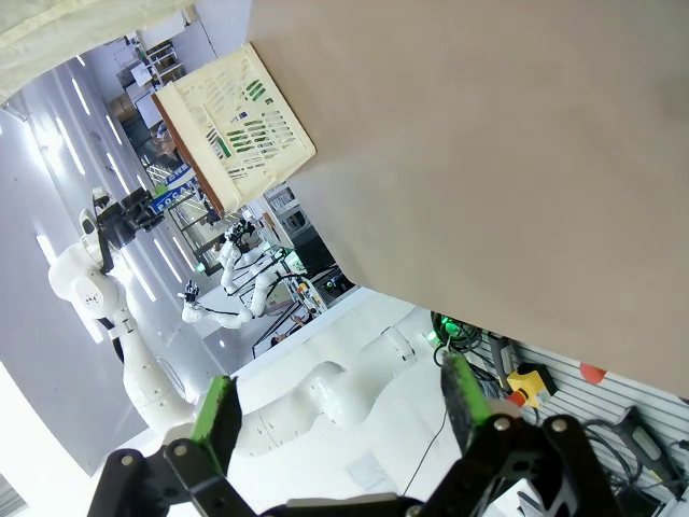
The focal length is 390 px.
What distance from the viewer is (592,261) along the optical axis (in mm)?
269

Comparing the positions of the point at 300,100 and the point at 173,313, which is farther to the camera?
the point at 173,313

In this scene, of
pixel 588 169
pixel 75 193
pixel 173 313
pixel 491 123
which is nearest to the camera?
pixel 588 169

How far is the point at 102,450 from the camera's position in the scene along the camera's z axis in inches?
82.81

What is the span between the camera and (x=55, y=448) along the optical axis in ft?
5.453

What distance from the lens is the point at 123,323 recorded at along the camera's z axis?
75.4 centimetres

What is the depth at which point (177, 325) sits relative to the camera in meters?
5.879

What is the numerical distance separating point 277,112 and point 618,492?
3.489ft

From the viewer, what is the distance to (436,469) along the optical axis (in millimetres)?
2281

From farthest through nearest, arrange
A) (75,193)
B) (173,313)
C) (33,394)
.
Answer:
(173,313)
(75,193)
(33,394)

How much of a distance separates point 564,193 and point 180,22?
4553 millimetres

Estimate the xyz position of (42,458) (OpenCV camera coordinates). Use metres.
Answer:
(-1.855, 1.183, 1.627)

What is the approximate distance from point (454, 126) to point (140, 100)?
6.889m

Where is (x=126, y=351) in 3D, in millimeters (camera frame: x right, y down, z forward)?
(-478, 188, 743)

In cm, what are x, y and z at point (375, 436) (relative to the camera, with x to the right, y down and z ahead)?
(18.3, 101.8, 215.1)

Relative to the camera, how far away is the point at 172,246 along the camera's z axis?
6562 mm

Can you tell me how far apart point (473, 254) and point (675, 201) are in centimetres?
27.2

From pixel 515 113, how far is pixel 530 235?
0.118m

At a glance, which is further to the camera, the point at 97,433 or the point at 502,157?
the point at 97,433

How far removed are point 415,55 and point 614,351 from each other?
33.0 centimetres

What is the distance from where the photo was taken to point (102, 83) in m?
5.388

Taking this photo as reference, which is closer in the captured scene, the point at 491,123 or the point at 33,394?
the point at 491,123

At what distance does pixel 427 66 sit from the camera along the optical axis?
0.309 m
